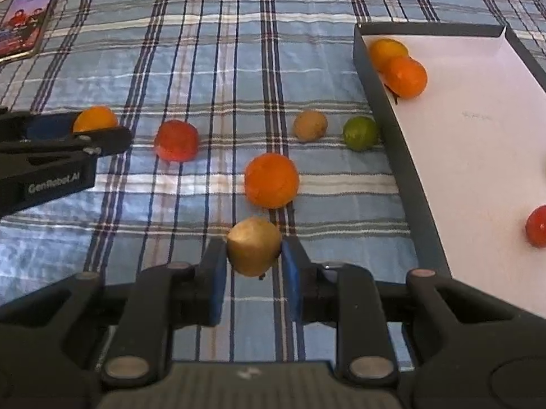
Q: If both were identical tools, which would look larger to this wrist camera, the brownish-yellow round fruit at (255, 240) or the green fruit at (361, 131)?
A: the brownish-yellow round fruit
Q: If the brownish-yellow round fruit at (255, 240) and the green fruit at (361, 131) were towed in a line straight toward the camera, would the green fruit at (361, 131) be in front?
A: no
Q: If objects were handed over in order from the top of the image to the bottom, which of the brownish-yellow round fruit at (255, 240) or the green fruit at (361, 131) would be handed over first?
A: the green fruit
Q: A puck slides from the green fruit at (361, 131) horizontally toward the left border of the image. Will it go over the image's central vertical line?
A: yes
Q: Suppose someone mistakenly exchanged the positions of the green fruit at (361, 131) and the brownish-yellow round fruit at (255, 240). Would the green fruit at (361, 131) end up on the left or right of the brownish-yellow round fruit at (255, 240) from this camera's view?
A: left
